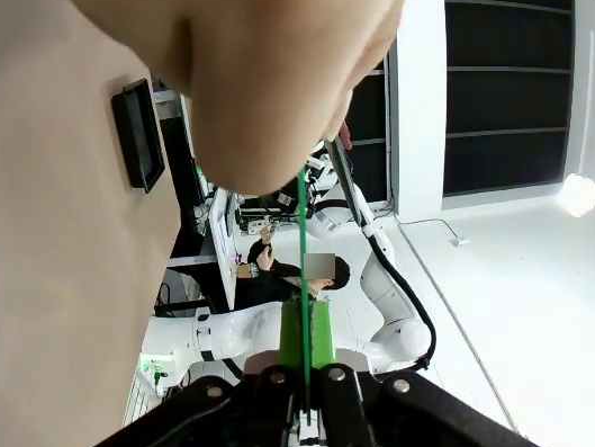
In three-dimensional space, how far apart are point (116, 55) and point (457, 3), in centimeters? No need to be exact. Around 502 cm, point to point.
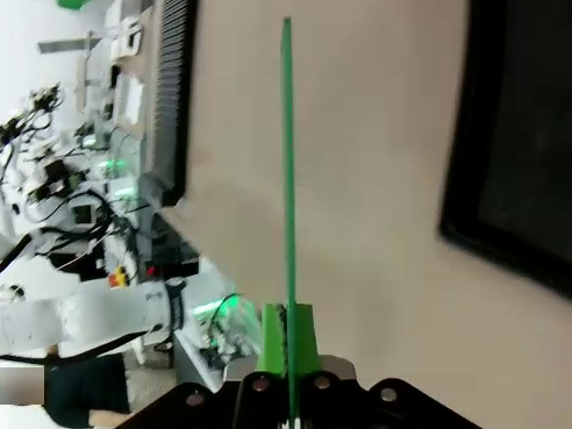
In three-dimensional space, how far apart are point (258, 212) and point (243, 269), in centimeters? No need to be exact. Around 9 cm, point to point.
